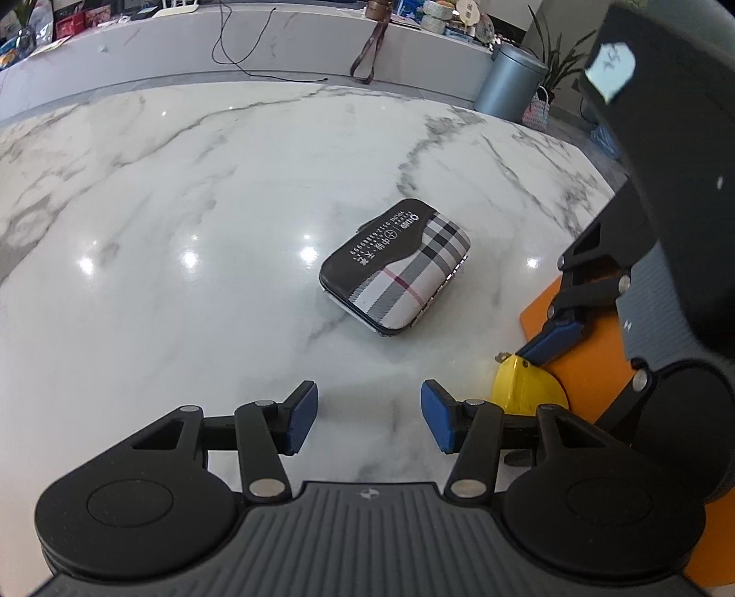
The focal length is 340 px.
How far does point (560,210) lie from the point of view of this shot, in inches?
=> roughly 13.1in
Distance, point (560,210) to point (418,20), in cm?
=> roughly 156.7cm
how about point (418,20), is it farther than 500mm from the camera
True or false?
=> true
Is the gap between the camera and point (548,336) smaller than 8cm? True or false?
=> false
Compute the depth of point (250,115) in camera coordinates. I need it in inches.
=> roughly 11.4in
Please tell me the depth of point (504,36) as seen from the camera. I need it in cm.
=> roughly 135.3cm
